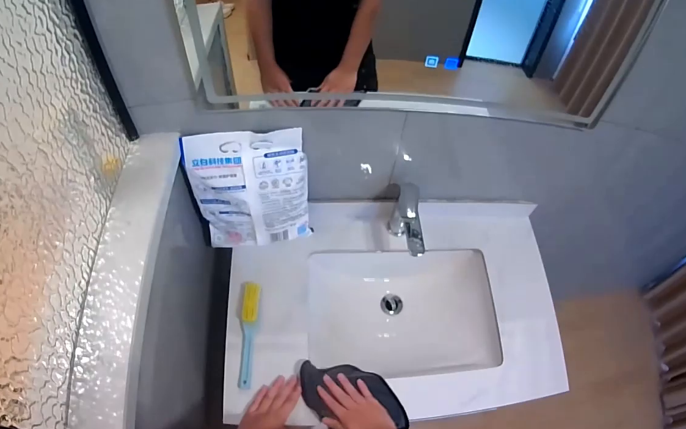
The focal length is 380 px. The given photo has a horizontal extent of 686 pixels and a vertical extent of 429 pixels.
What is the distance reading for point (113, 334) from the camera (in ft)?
1.774

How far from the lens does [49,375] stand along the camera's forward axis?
34.8 cm

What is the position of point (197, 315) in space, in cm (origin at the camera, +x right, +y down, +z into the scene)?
(-34.3, 23.7, 81.8)

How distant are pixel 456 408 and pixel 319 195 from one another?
1.906 feet

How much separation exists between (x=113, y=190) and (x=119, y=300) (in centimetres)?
19.8

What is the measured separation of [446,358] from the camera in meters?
0.786

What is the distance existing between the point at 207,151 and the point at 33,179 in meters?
0.367

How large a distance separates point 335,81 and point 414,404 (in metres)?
0.936

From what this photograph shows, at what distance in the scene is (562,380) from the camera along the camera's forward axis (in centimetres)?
73.0

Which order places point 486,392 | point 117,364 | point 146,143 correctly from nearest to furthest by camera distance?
point 117,364 → point 146,143 → point 486,392

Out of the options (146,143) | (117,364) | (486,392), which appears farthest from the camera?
(486,392)

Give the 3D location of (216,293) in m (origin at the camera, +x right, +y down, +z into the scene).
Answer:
(-0.338, 0.208, 0.949)

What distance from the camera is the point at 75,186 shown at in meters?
0.452

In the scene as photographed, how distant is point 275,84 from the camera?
1.094m

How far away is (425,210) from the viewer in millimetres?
919

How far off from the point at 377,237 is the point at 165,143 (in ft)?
1.741

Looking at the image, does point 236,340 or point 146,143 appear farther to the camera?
point 236,340

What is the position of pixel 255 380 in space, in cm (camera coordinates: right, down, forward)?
(-17.6, 33.7, 69.7)

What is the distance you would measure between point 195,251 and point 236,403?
36.2cm

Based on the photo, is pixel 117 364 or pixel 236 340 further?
pixel 236 340

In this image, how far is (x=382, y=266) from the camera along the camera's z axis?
3.055 feet

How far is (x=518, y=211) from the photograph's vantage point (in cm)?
95.2

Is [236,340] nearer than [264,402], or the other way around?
[264,402]
